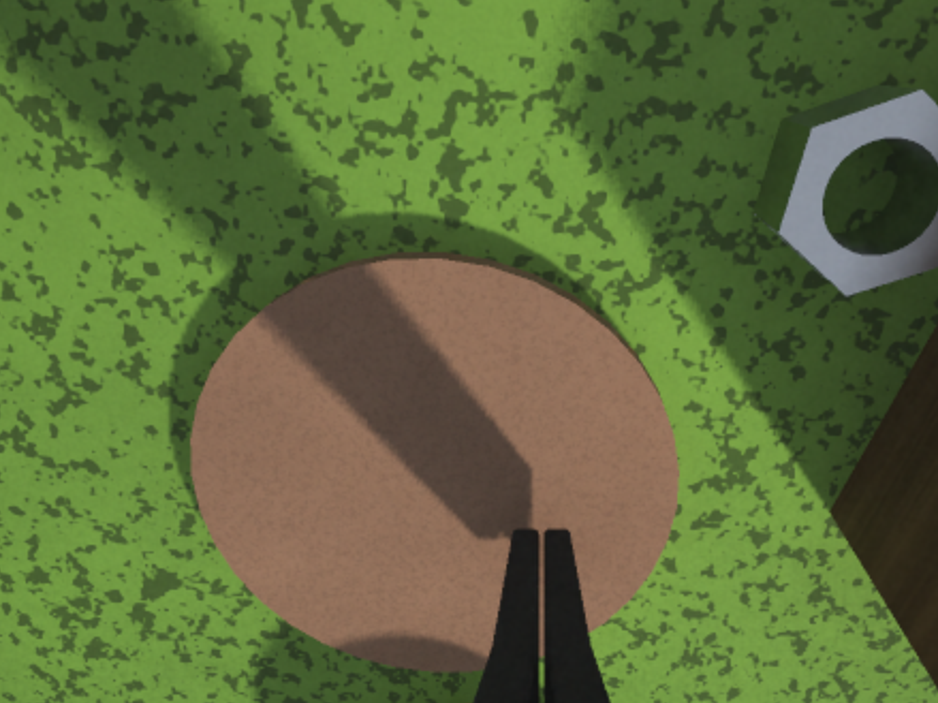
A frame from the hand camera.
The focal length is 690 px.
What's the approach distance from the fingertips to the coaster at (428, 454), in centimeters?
0.6 cm
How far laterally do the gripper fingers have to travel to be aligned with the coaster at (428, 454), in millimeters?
left by 20 mm
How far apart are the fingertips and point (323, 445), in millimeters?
45 mm
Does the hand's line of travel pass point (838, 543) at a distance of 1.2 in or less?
no
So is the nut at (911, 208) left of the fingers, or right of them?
right
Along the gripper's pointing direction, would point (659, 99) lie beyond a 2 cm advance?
no
